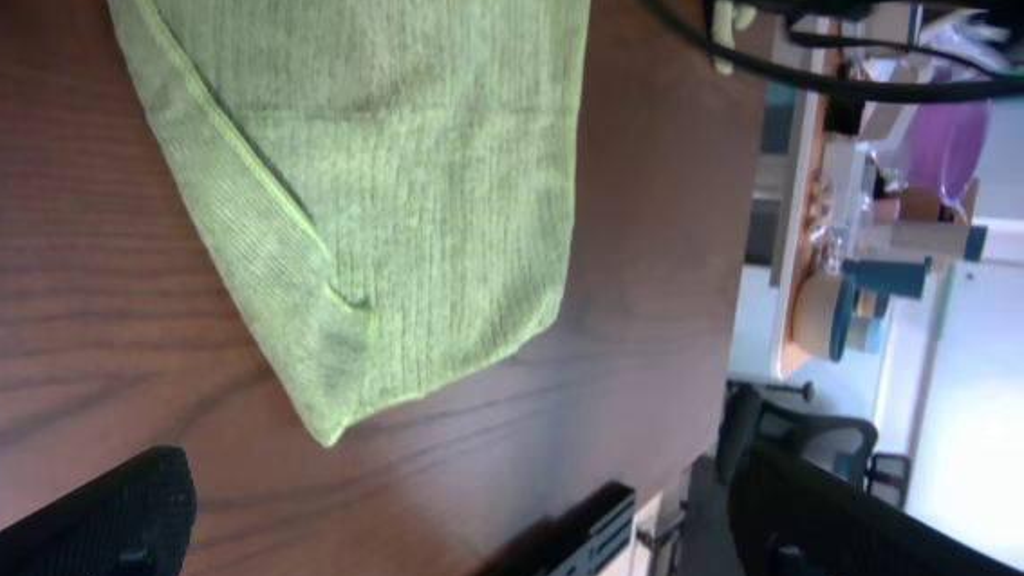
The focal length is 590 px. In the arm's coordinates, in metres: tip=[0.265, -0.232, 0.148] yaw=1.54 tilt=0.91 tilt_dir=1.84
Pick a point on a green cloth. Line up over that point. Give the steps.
Green cloth: pixel (356, 65)
Where the gripper would land: (77, 296)
Error right in the image ≈ 0.122 m
Error up in the image ≈ 0.084 m
Image right, in the arm's axes = (cos(yaw), sin(yaw)) = (cos(1.54), sin(1.54)) = (0.031, 1.000)
Image up, in the arm's axes = (-sin(yaw), cos(yaw)) = (-1.000, 0.031)
Move = error right × image right + error up × image up = 0.122 × (0.031, 1.000) + 0.084 × (-1.000, 0.031) = (-0.080, 0.125) m
New position = tip + move = (0.265, -0.232) + (-0.080, 0.125) = (0.185, -0.107) m
Distance to move = √((-0.080)² + 0.125²) = 0.148 m
Lined up before the move (within 0.02 m)? 0.148 ≥ 0.02, so no
